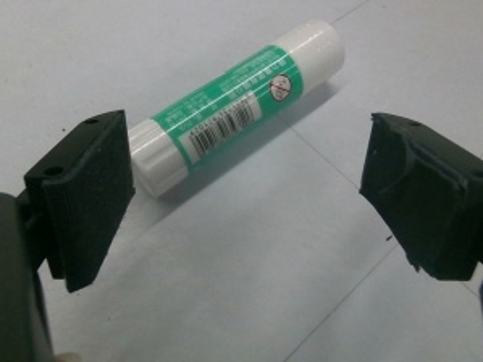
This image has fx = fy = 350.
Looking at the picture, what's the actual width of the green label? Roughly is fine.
~2 cm
